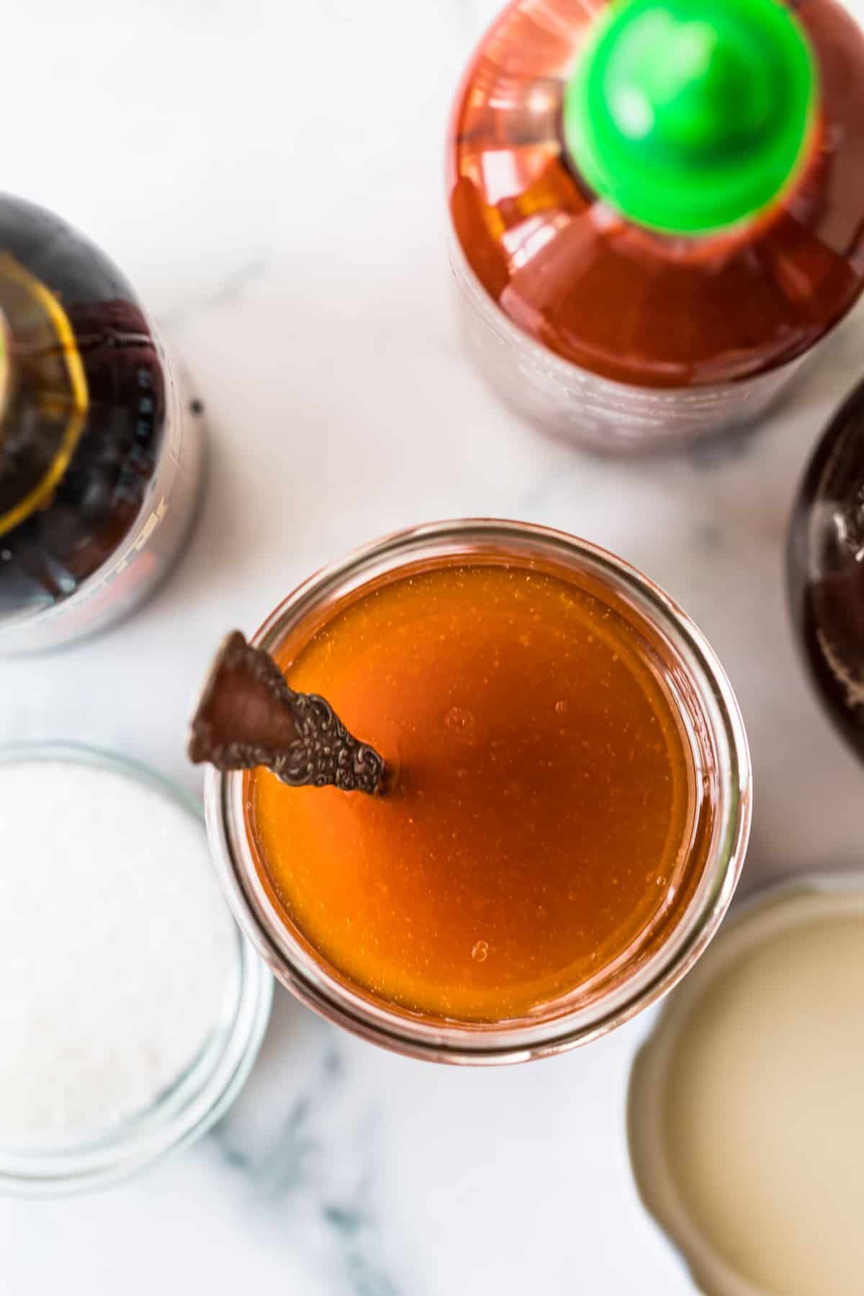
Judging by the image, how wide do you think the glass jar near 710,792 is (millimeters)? Approximately 80 mm.
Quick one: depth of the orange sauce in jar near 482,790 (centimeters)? Approximately 27.6 cm.
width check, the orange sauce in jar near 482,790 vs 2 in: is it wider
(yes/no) Yes.
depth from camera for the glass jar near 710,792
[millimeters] Approximately 282 mm.
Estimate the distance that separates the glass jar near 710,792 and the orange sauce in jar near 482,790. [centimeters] Approximately 3.4 cm.
